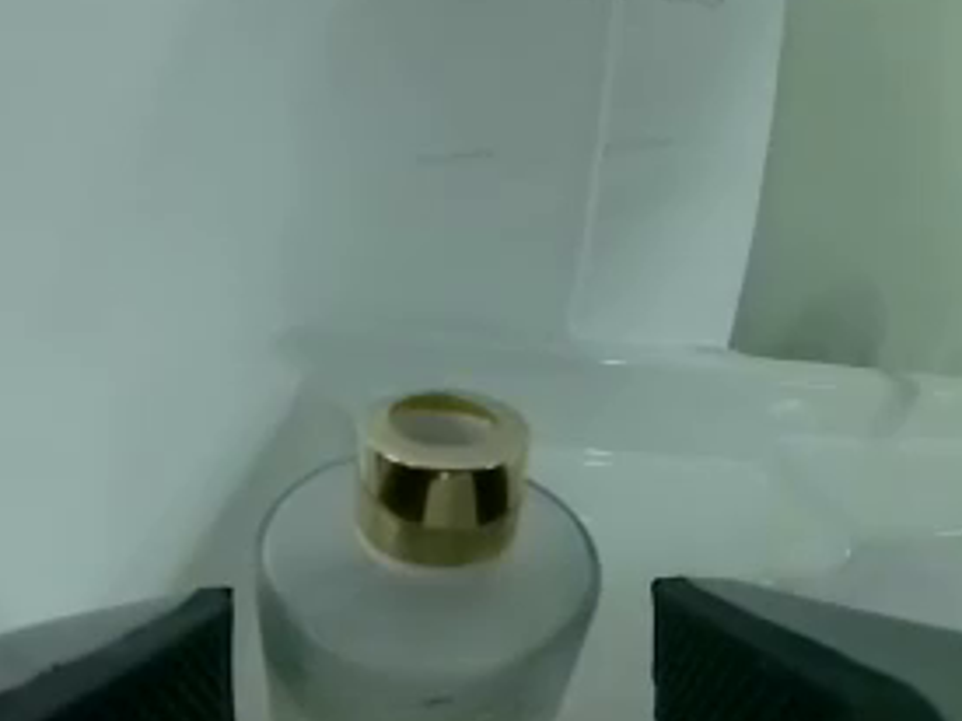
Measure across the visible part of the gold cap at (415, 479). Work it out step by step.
Actual size ~ 2.7 cm
Endpoints: (358, 479), (522, 479)
Apparent size = 522 - 358 = 164 px
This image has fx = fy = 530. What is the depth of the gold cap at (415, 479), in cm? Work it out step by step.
Distance = focal length * actual size / apparent size = 530 * 2.7 / 164 = 8.7 cm
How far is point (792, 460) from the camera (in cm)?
26.7
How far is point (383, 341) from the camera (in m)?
0.278
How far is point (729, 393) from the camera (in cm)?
27.6
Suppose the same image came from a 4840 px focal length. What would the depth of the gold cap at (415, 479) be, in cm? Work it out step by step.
Distance = focal length * actual size / apparent size = 4840 * 2.7 / 164 = 79.7 cm
